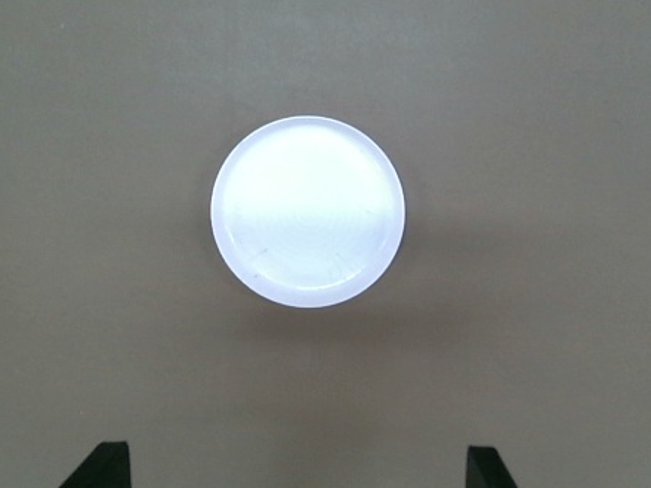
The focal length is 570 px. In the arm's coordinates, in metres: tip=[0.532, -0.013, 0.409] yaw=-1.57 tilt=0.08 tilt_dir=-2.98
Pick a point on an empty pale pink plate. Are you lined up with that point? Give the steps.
Empty pale pink plate: pixel (307, 212)
Where the gripper would land: (320, 232)
Error right in the image ≈ -0.012 m
Error up in the image ≈ 0.021 m
Image right, in the arm's axes = (cos(yaw), sin(yaw)) = (cos(-1.57), sin(-1.57)) = (0.001, -1.000)
Image up, in the arm's axes = (-sin(yaw), cos(yaw)) = (1.000, 0.001)
Move = error right × image right + error up × image up = -0.012 × (0.001, -1.000) + 0.021 × (1.000, 0.001) = (0.021, 0.012) m
Goal = tip + move = (0.532, -0.013) + (0.021, 0.012) = (0.553, -0.001) m
Distance to move = √(0.021² + 0.012²) = 0.024 m
Lined up (within 0.02 m)? 0.024 ≥ 0.02, so no
